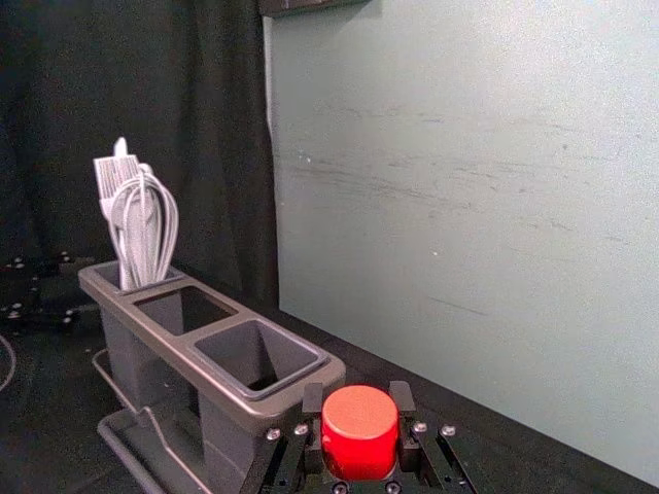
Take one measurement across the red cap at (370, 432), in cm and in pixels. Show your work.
Real span ≈ 2.6 cm
Opposite edges: (321, 432), (400, 432)
Span in the image = 400 − 321 = 79 px
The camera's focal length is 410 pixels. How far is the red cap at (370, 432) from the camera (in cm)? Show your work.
Depth = focal length × real span / span in the image = 410 × 2.6 / 79 = 13.5 cm
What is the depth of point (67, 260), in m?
0.439
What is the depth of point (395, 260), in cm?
81.6
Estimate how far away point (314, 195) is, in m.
0.918
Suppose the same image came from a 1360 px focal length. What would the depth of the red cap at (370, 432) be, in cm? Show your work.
Depth = focal length × real span / span in the image = 1360 × 2.6 / 79 = 44.8 cm
